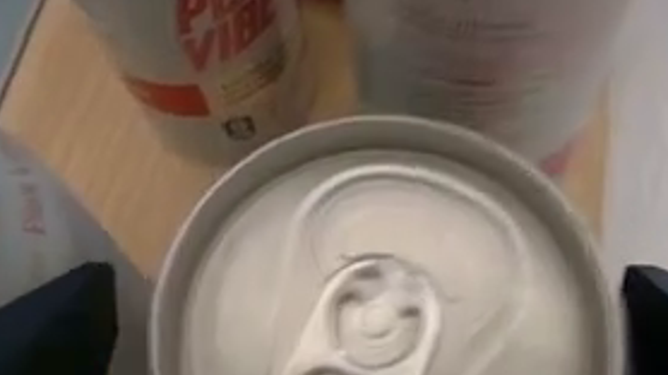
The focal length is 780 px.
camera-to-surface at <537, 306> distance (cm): 9.8
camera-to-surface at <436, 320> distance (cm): 9.3
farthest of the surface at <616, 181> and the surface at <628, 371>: surface at <616, 181>
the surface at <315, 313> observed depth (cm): 9.4
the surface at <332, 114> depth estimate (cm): 24.4
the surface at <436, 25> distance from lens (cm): 13.6
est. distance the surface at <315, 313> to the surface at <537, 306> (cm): 2.7
